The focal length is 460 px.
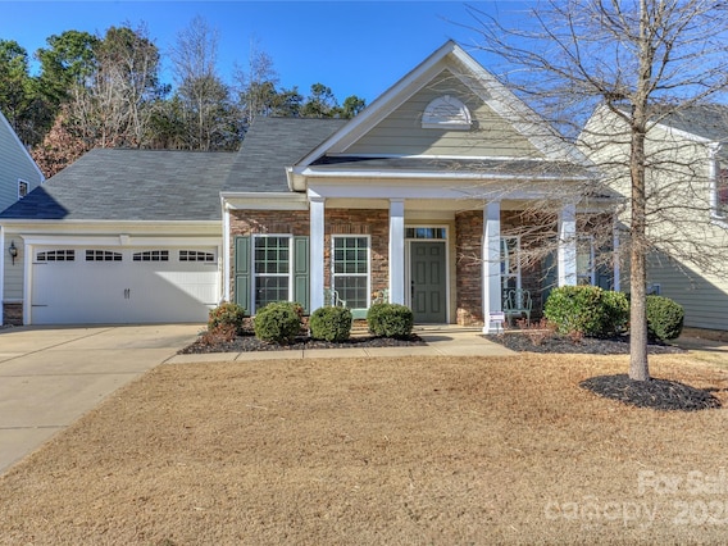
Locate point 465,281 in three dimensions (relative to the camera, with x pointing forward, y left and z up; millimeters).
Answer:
(11428, -2505, -205)

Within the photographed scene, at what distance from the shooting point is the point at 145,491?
3.12 meters

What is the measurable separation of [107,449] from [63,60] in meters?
34.0

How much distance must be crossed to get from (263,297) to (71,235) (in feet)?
20.4

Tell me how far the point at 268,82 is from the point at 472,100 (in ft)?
76.9

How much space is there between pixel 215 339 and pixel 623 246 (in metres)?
7.04

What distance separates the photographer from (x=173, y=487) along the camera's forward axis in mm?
3171

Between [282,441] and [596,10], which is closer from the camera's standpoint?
[282,441]

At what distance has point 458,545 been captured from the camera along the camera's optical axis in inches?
99.4

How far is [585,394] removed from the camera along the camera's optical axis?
5428 mm

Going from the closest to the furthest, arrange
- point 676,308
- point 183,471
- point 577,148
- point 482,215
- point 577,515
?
point 577,515
point 183,471
point 577,148
point 676,308
point 482,215

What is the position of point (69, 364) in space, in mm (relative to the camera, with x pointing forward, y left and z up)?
(7421, 4736, -1475)

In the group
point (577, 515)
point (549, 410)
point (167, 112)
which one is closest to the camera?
point (577, 515)

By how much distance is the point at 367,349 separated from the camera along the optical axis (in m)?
8.54

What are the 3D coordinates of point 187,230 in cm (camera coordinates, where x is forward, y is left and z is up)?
(1304, 498, 121)

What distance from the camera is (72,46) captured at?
29.4 metres

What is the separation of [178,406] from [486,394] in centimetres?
350

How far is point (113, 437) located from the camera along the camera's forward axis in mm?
4161

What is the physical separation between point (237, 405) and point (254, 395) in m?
0.41

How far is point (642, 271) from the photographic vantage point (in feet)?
17.8

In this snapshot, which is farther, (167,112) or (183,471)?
(167,112)

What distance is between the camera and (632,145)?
5311 mm

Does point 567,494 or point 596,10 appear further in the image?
point 596,10
